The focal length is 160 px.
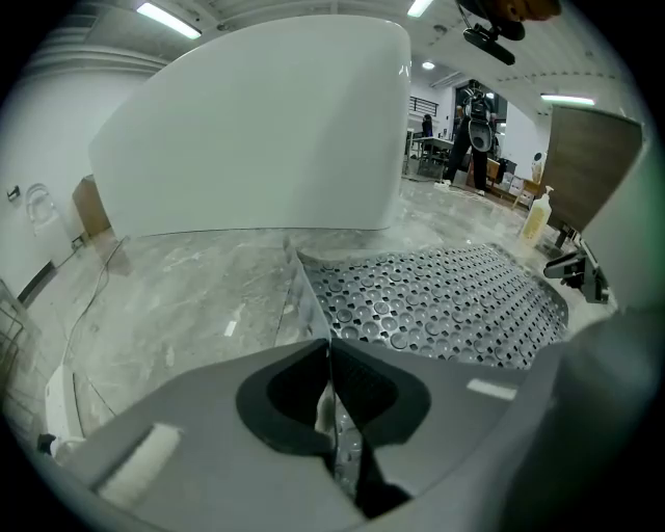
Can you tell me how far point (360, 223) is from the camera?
0.432 m

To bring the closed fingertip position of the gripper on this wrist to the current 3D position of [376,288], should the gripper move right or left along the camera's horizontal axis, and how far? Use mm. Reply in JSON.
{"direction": "right", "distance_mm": 72}

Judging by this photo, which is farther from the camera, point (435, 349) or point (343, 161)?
point (343, 161)

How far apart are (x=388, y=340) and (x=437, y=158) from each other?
3.861m

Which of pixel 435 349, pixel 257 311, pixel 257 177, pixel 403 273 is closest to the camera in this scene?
pixel 435 349

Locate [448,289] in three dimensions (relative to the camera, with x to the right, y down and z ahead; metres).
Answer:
(0.218, 0.048, 0.242)

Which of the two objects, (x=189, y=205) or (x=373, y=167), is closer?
(x=373, y=167)

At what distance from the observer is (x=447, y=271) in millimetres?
284

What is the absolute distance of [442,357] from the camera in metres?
0.151

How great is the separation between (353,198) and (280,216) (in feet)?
0.684

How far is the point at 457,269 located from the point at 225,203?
2.035 ft

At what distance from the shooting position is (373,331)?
18.7cm

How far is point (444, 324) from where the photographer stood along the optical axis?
18.8 cm

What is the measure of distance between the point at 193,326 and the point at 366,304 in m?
0.263

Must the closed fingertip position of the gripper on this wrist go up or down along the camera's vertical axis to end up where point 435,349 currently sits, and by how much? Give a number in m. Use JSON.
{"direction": "down", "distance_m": 0.056}

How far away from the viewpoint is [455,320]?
191 millimetres

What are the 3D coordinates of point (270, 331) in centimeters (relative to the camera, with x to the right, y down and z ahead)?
(-7.4, 8.9, 18.7)

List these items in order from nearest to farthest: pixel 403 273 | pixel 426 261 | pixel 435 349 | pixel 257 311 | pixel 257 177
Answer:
1. pixel 435 349
2. pixel 257 311
3. pixel 403 273
4. pixel 426 261
5. pixel 257 177

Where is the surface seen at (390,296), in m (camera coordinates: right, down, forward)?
(0.098, 0.053, 0.235)

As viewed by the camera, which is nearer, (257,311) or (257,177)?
(257,311)

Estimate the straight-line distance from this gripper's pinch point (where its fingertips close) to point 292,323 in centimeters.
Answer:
10.8

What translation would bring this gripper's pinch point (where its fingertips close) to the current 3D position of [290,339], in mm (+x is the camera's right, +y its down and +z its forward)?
(-54, 40, 68)

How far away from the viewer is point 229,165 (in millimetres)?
332

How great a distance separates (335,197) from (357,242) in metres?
0.132

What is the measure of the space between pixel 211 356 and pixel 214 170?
0.443m

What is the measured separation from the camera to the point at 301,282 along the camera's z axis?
26.0cm

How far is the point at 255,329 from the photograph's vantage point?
190mm
